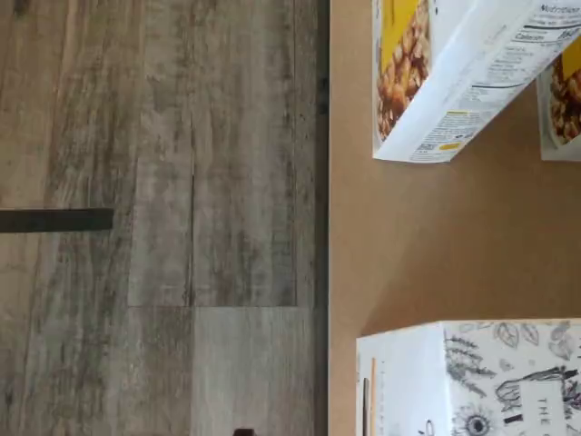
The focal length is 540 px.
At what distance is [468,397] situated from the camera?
0.623 feet

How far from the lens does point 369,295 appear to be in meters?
0.380

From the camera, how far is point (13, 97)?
469mm

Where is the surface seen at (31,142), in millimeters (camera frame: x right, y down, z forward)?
(-223, -72, 461)

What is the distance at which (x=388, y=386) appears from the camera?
0.888 feet

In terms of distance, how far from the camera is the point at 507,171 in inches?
16.10

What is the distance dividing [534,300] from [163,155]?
0.313 m

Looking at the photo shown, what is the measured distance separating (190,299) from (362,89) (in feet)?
0.699

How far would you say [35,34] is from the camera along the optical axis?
0.485 meters

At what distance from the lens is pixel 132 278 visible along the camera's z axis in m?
0.441

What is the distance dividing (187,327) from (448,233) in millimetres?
214

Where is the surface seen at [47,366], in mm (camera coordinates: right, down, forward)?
(-191, 105, 420)

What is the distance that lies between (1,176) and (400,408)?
37.6 centimetres

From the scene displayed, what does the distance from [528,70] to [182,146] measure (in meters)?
0.292

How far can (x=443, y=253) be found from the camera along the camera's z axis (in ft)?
1.280

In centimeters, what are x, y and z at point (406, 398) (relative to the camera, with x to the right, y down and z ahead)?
(4.7, 7.4, 23.9)

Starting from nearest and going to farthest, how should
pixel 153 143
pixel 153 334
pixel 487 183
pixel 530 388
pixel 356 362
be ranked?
pixel 530 388 → pixel 356 362 → pixel 487 183 → pixel 153 334 → pixel 153 143

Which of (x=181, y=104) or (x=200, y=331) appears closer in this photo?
(x=200, y=331)

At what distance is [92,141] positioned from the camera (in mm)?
465

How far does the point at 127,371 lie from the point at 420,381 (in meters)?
0.277

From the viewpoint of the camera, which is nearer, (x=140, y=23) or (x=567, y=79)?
(x=567, y=79)

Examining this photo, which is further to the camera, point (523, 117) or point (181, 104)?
point (181, 104)

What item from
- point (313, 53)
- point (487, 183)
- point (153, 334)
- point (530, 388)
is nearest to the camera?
point (530, 388)
